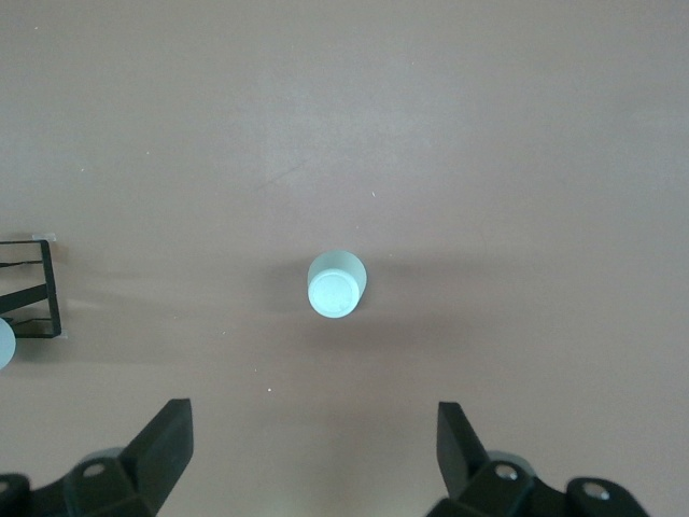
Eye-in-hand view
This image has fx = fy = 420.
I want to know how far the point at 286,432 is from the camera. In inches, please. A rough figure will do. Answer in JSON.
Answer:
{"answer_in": 23}
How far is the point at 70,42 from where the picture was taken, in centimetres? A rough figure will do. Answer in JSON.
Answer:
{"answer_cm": 50}
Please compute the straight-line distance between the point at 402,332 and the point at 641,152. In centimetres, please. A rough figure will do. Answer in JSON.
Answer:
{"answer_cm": 37}
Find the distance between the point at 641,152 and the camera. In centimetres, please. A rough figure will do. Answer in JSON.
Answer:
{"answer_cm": 51}
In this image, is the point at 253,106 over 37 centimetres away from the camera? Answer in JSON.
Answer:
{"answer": true}
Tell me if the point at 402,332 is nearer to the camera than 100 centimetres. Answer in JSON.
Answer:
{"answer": true}
